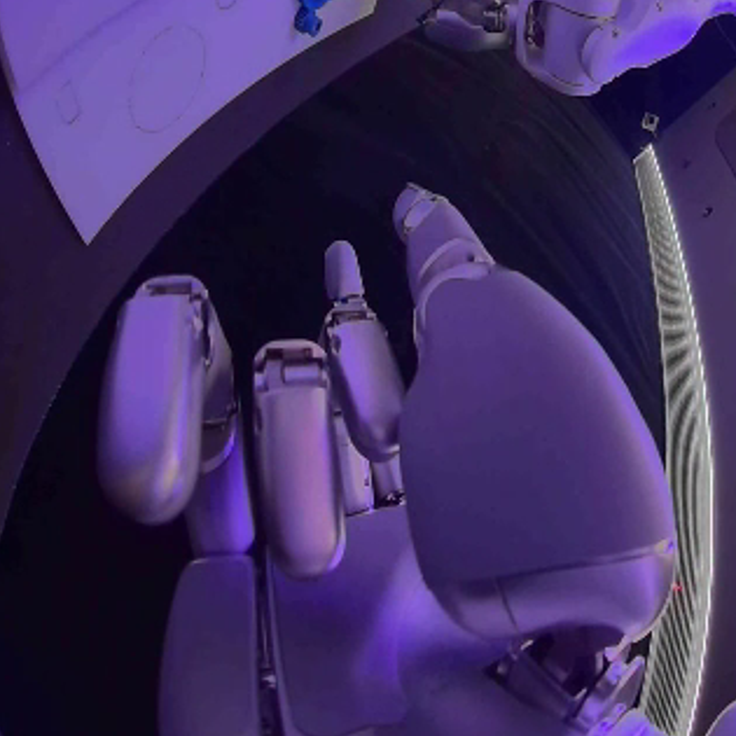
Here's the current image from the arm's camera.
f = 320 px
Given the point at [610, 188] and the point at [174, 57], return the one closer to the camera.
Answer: The point at [174, 57] sits closer.
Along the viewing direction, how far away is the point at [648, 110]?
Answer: Looks like 5.1 ft.
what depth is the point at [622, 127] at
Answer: Somewhere near 5.7 ft.
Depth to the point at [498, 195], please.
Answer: Around 3.0 ft.
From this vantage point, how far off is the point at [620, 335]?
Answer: It's roughly 3.3 ft from the lens.
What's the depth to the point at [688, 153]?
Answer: 4.1 ft.
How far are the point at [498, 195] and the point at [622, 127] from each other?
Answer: The distance is about 7.3 ft.
